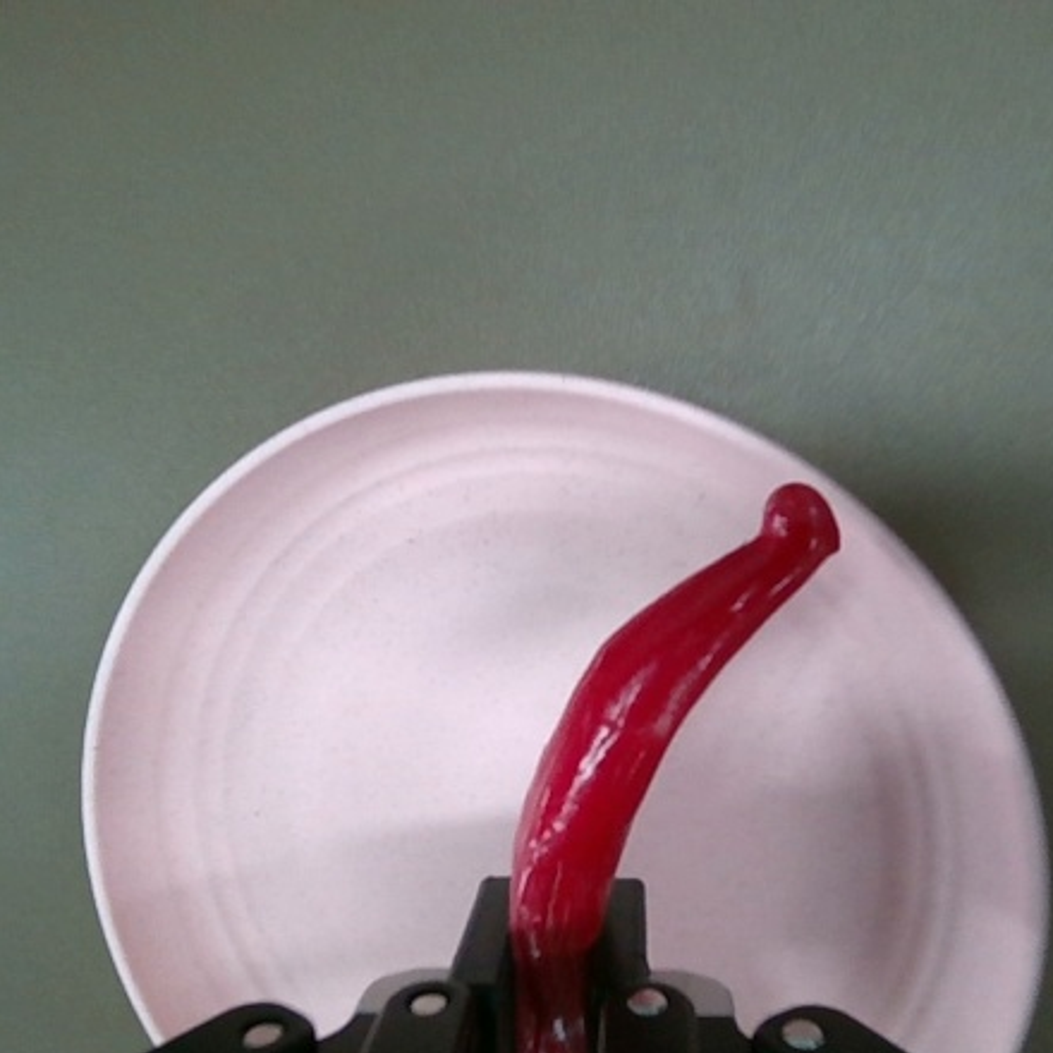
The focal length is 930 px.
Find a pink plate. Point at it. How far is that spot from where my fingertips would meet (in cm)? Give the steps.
Where the fingertips would meet: pixel (559, 935), depth ≈ 16.4 cm
Pink plate: pixel (352, 644), depth ≈ 19.8 cm
Ahead = object depth − fingertip depth = 19.8 − 16.4 = 3.4 cm
Right of the fingertips ≈ -4.6 cm
Down from the fingertips ≈ -4.9 cm
Distance = √(ahead² + right² + down²) = √(3.4² + (-4.6)² + (-4.9)²) = 7.5 cm
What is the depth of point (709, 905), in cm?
19.4
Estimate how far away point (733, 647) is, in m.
0.138
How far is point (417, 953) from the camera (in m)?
0.209
